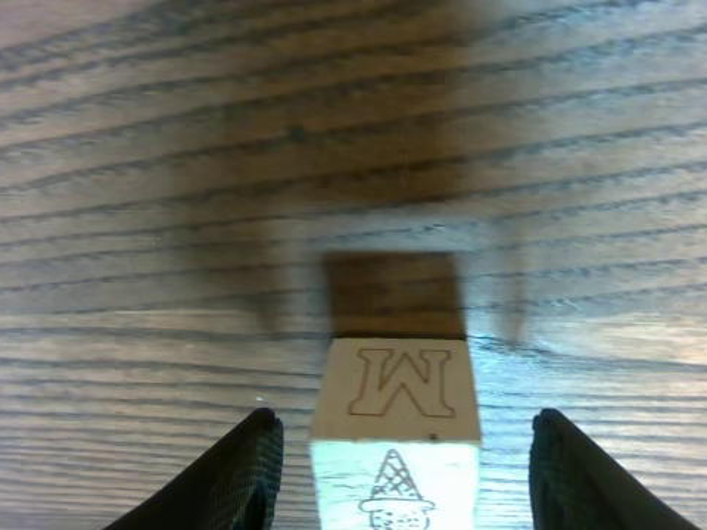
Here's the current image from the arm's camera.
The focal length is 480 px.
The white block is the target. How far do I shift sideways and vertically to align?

Right: 0.0 centimeters / up: 1.0 centimeters

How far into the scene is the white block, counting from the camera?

8.5 centimeters

